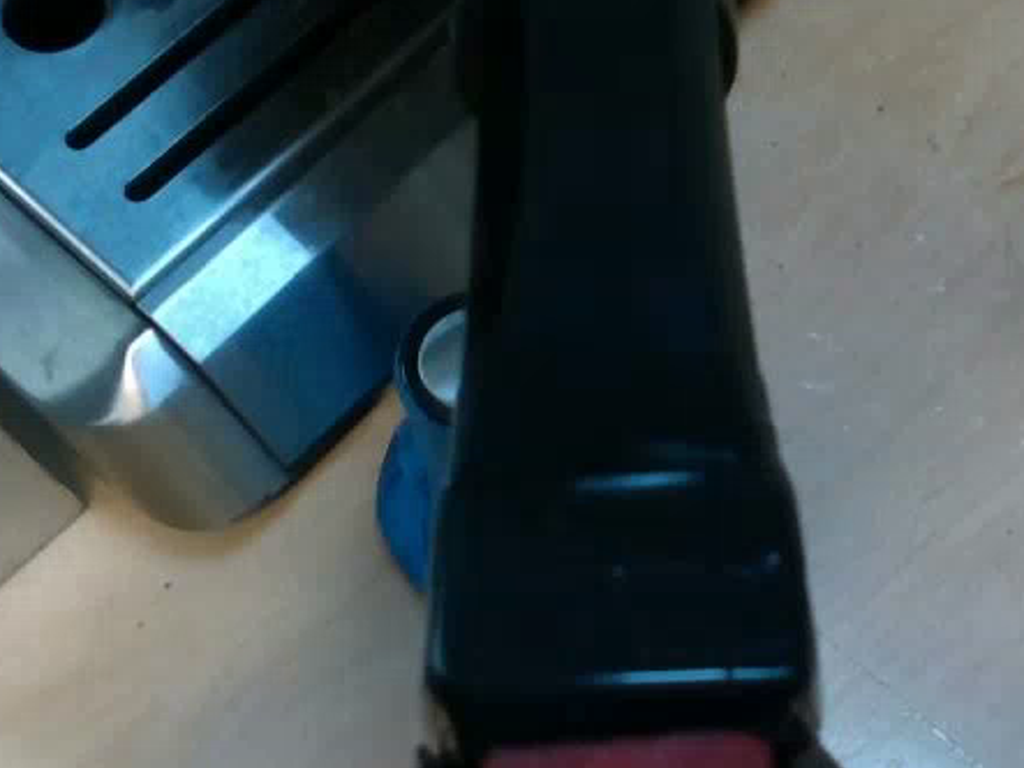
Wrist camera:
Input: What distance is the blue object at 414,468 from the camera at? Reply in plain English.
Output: About 262 millimetres from the camera.
